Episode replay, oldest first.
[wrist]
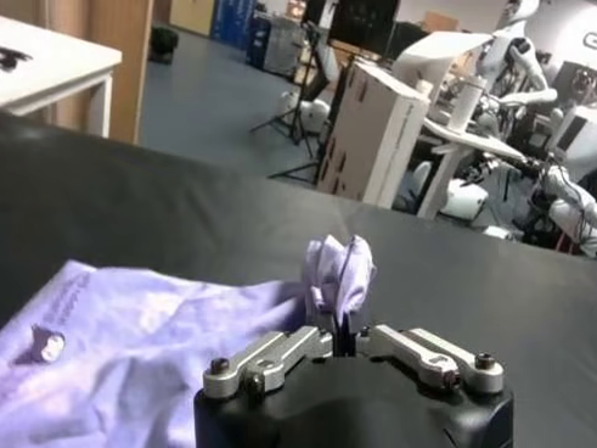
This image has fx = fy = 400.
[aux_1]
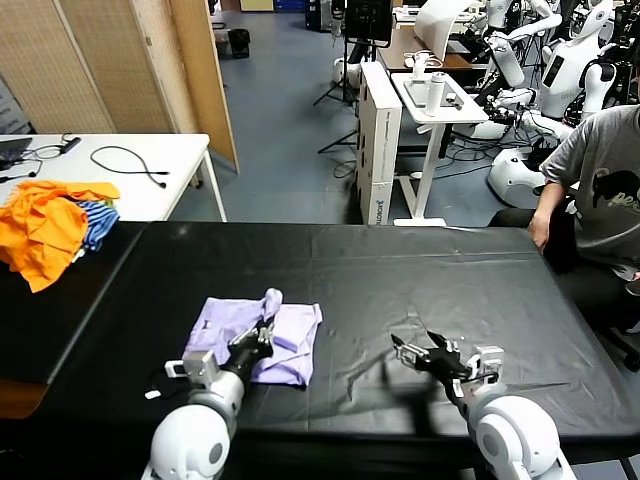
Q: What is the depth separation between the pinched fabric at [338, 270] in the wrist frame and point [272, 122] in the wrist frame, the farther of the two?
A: 3286 mm
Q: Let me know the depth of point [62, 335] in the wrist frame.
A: 255 mm
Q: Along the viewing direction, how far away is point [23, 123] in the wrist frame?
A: 526 mm
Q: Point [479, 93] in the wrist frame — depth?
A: 1284 mm
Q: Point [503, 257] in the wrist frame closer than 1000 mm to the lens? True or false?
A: True
